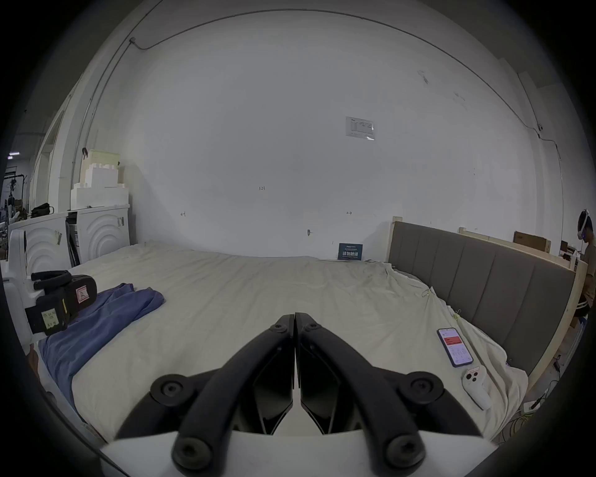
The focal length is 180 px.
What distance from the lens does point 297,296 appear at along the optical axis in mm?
664

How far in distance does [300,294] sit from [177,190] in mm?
1236

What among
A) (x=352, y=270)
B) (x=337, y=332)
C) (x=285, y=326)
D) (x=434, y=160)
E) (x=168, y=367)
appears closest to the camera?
(x=285, y=326)

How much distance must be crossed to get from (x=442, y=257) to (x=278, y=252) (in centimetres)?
98.9

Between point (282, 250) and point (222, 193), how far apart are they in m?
0.587

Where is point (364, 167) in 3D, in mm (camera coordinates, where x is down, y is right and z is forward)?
(-502, 463, 1117)

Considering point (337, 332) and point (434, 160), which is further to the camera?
point (434, 160)

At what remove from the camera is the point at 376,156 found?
1.099 metres

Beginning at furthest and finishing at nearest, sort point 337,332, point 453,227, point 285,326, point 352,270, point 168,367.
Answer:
point 453,227, point 352,270, point 337,332, point 168,367, point 285,326

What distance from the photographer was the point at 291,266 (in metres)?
1.005

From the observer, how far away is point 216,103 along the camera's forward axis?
3.364ft

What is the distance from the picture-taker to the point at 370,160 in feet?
3.629

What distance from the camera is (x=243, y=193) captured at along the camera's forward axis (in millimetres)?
1162

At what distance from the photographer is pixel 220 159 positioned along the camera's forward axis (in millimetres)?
1116

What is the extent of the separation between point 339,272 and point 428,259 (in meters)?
0.466

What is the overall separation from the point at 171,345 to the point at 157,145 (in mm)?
1612

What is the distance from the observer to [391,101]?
3.281ft

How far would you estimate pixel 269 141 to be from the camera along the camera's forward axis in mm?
1094

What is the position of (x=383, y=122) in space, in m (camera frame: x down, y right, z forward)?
(-0.879, 0.645, 1.044)

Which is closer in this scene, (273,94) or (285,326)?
(285,326)

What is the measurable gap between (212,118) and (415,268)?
1692 mm

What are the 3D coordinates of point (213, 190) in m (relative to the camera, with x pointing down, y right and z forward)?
(-0.353, -0.612, 1.158)

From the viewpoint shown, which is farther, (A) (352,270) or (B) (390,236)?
(B) (390,236)
